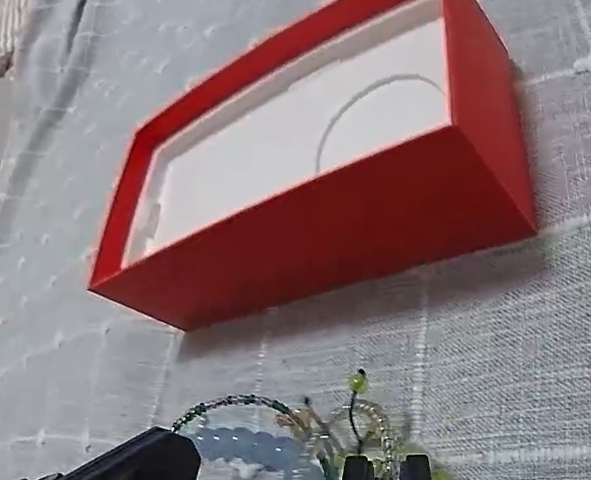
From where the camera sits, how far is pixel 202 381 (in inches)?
9.27

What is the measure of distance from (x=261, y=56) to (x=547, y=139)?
0.125 metres

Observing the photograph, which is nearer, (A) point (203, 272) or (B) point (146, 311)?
(A) point (203, 272)

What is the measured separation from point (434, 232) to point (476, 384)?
1.93 inches

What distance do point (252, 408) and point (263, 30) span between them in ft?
0.937

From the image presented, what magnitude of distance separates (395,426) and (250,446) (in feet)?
0.212

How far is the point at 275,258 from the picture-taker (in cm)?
19.2

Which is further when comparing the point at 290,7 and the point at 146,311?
the point at 290,7

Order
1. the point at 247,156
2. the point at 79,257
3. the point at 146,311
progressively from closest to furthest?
the point at 247,156 → the point at 146,311 → the point at 79,257

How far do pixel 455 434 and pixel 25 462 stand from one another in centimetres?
33.4

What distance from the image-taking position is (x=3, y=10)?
98.5 centimetres

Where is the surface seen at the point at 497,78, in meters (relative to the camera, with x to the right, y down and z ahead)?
(0.067, -0.058, 0.172)

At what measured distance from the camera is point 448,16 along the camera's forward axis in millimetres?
149

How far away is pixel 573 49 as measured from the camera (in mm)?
184

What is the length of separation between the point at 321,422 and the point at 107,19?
865 millimetres

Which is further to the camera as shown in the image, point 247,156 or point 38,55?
point 38,55

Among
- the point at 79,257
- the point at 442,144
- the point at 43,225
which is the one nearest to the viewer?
the point at 442,144

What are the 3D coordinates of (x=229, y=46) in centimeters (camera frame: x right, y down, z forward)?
(-5.6, -15.5, 41.2)

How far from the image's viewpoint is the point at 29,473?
32.8cm

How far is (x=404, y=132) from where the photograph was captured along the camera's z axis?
16.8 centimetres

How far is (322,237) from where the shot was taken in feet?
0.583

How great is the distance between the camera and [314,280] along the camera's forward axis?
205 millimetres

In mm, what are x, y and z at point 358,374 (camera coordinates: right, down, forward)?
(21, 45, 179)
